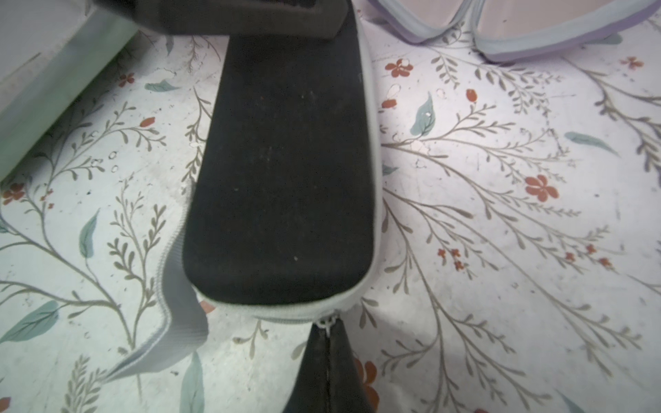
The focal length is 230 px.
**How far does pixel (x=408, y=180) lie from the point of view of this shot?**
Roughly 0.127 m

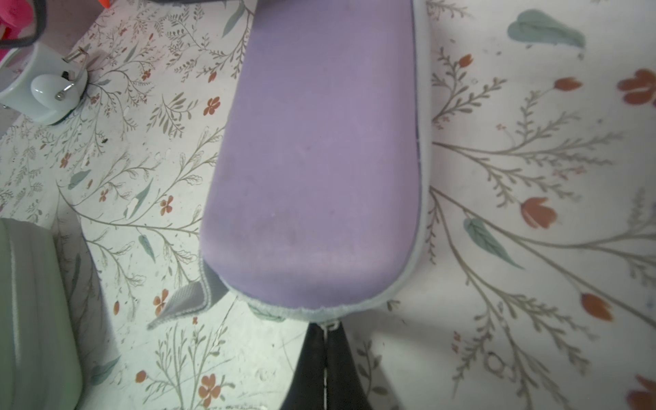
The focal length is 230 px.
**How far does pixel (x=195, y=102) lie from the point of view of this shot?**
Roughly 0.195 m

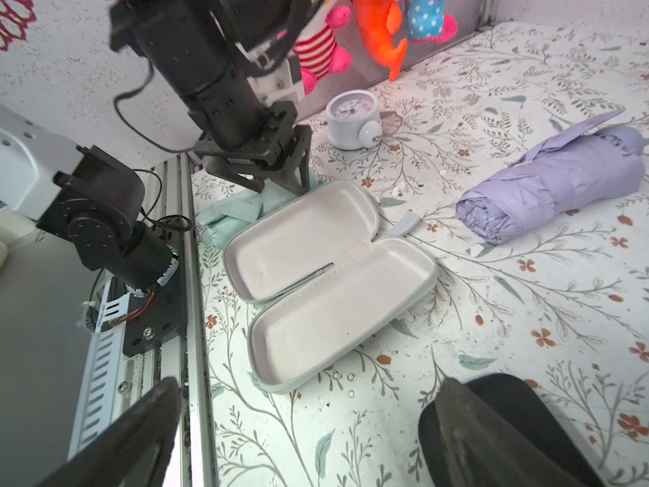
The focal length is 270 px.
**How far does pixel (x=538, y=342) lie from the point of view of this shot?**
Roughly 0.219 m

